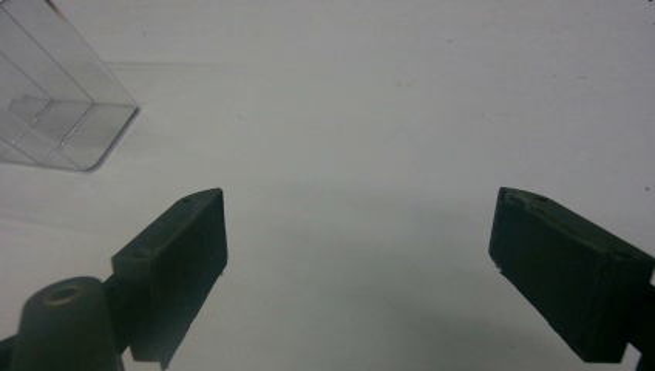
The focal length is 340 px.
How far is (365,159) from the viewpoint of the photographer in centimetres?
18.0

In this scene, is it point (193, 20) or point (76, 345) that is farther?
point (193, 20)

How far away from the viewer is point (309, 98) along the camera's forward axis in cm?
21.3

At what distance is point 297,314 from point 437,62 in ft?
0.56

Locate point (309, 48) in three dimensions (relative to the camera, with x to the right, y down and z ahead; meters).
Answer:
(-0.012, -0.098, 0.242)

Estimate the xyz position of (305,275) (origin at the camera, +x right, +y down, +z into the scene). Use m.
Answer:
(-0.010, 0.040, 0.149)

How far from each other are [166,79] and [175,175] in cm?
9.7

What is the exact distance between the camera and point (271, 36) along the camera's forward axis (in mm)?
258

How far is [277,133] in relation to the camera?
7.88 inches

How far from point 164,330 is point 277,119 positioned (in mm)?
156

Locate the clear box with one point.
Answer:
(57,116)

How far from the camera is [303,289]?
14.6 cm

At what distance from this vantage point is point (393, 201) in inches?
6.42

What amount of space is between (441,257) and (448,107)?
91mm

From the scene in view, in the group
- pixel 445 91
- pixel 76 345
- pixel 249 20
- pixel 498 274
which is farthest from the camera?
pixel 249 20

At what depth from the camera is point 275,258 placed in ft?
0.51

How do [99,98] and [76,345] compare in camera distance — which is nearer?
[76,345]

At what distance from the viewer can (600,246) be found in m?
0.06
